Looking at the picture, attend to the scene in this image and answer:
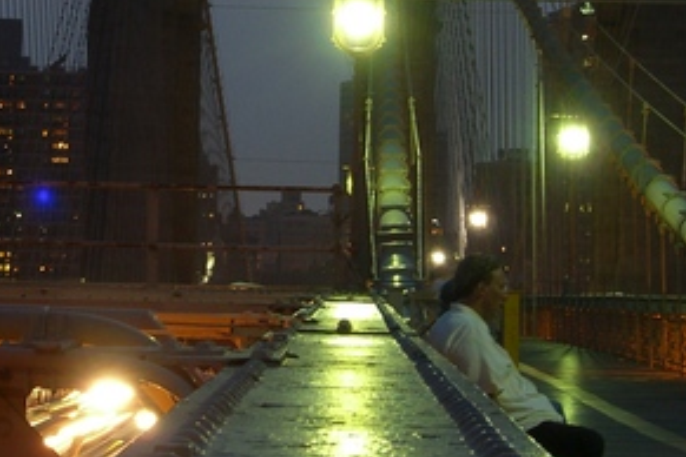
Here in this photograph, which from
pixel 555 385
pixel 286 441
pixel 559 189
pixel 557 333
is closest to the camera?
pixel 286 441

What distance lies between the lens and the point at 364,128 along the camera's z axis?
23.6 metres

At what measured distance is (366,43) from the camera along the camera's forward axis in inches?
762

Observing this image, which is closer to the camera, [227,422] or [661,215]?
[227,422]

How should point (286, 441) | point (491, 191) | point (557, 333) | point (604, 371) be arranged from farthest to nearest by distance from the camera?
point (491, 191) → point (557, 333) → point (604, 371) → point (286, 441)

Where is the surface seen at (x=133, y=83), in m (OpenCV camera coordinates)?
(-3.75, -2.59, 43.84)

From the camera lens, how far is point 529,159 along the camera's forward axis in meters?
48.8

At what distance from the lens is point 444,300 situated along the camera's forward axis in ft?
25.9

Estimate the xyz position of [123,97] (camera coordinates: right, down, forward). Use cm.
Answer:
(-392, -234, 4387)

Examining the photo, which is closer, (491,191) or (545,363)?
(545,363)

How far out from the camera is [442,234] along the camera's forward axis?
4681 centimetres

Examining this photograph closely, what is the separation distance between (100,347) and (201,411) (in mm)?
3218

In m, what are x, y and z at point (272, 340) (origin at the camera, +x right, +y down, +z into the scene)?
(-0.22, 0.34, 7.59)

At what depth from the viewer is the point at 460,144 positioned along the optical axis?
153 feet

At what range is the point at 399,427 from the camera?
14.5ft

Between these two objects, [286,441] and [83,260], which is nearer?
[286,441]

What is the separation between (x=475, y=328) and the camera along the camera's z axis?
7511mm

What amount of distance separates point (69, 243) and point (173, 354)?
15.1 metres

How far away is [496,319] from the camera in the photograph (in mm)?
8476

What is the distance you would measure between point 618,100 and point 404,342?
125 feet

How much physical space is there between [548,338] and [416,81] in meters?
6.69

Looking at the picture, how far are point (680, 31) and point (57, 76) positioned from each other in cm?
1500

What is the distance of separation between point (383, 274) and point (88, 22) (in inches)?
1092
